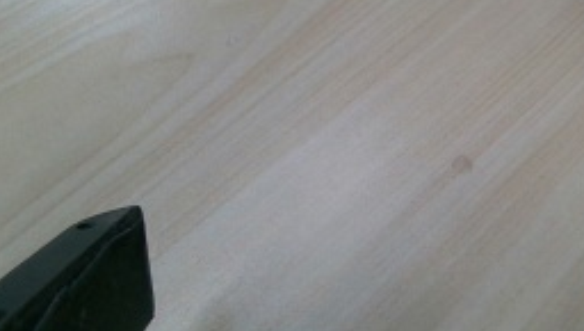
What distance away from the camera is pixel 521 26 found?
0.171m

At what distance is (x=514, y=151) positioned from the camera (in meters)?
0.150

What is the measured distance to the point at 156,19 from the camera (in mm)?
174

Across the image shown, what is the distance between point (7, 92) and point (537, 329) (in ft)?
0.563

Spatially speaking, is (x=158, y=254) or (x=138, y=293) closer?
(x=138, y=293)

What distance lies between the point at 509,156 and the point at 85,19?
0.480 feet

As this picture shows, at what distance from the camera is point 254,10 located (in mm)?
176

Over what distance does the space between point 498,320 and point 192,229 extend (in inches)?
3.45

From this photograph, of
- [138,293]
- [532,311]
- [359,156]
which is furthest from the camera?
[359,156]

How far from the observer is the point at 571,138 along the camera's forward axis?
151 mm

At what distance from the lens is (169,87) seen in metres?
0.162

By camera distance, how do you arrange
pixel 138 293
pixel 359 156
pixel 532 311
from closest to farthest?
pixel 138 293 < pixel 532 311 < pixel 359 156

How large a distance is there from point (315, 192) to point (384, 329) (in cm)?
4.3

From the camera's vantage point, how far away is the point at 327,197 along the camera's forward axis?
14.4 cm

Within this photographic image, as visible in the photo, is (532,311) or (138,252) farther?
(532,311)

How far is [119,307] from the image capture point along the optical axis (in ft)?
0.271

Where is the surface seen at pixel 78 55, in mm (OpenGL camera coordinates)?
(-69, 35, -168)

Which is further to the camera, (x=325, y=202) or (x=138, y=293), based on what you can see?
(x=325, y=202)

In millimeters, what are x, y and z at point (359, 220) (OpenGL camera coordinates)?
(19, -16, -141)

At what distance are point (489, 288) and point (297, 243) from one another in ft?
0.179

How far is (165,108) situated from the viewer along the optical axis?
15.9cm

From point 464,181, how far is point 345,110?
43mm

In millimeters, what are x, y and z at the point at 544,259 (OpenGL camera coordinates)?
(71, -26, -134)
